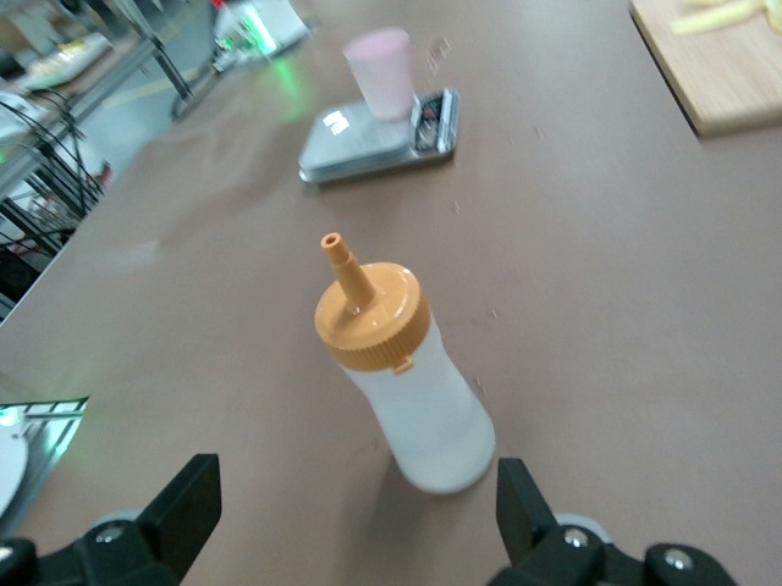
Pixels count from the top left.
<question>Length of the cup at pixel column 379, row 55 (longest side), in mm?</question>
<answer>104mm</answer>
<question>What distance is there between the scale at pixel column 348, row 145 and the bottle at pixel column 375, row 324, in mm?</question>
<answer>430mm</answer>
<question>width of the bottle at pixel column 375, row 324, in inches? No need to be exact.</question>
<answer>2in</answer>
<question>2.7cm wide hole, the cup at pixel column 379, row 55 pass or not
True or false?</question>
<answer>False</answer>
